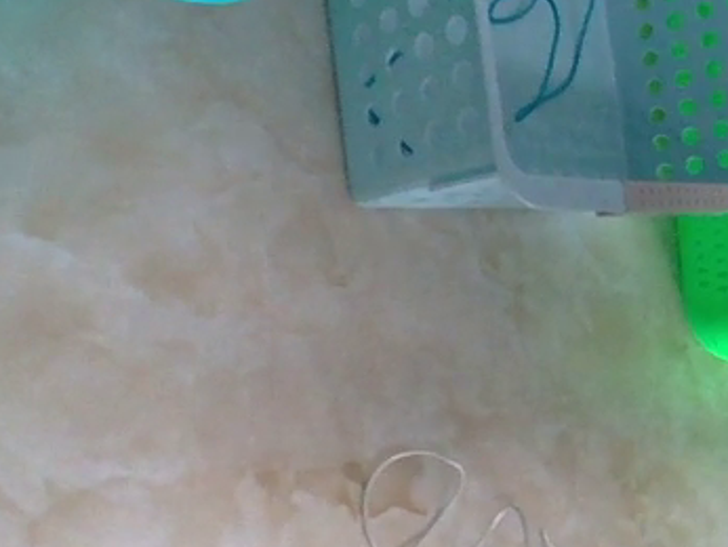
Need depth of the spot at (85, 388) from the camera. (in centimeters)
24.4 centimeters
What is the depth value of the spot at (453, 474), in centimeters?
33.4 centimeters
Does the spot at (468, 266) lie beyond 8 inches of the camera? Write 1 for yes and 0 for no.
1
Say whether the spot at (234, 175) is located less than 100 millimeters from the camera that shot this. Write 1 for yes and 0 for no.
0
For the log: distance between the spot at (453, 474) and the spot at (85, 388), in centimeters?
15.6 centimeters
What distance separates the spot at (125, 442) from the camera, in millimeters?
250 millimeters
